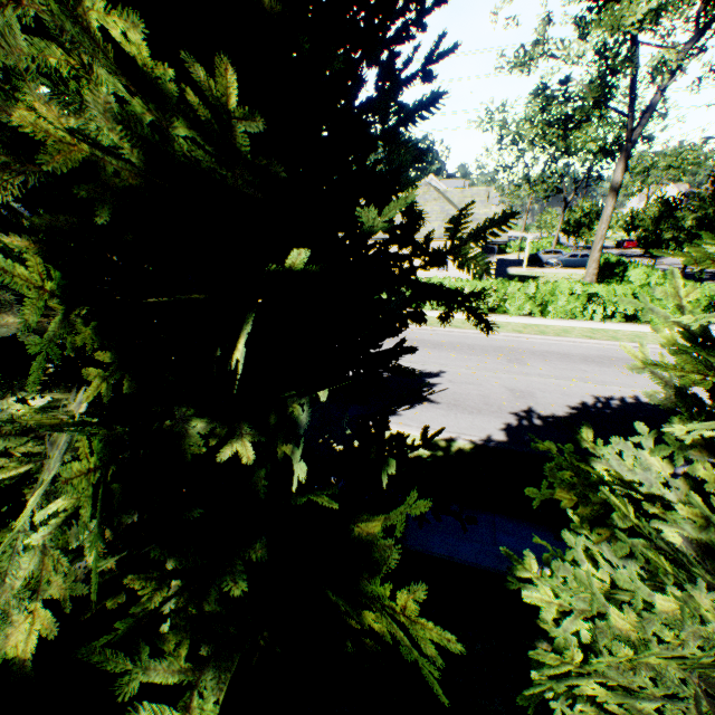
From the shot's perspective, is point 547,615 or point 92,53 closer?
point 92,53

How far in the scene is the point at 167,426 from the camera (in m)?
2.14

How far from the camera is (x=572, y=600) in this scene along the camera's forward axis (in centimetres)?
267

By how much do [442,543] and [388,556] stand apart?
310 centimetres

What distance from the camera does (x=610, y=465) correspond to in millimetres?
3191

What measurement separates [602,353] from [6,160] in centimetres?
1589

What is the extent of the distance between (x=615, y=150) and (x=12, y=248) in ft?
168

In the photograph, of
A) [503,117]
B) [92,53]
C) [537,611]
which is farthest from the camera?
[503,117]

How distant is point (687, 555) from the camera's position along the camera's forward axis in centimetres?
244

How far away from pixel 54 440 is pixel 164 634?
124cm

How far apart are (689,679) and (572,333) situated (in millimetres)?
15378

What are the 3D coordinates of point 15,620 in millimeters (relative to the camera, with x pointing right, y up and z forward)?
(-1308, -1005, 1365)

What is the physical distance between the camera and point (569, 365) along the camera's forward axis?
12.2m

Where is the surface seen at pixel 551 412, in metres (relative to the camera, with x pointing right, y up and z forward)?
(5.02, -1.43, 9.25)

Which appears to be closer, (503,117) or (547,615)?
(547,615)

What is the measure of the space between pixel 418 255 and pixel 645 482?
278 cm

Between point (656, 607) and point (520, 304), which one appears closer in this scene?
point (656, 607)

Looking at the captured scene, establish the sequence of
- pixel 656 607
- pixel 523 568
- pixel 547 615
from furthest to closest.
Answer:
pixel 523 568 > pixel 547 615 > pixel 656 607

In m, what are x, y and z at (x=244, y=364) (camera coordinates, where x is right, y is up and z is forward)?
(-0.85, -0.05, 2.69)

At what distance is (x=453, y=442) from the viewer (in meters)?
7.86

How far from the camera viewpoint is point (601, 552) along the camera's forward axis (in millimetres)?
3691

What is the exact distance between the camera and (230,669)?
140 cm

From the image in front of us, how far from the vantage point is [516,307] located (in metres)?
17.9
